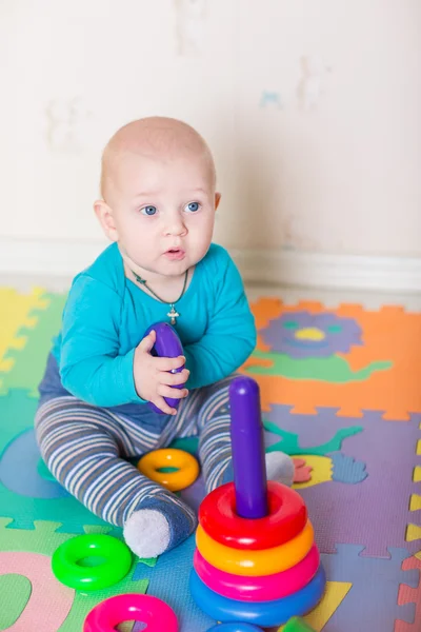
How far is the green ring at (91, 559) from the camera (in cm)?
140.6
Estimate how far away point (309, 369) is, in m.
1.84
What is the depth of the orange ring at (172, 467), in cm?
159.3
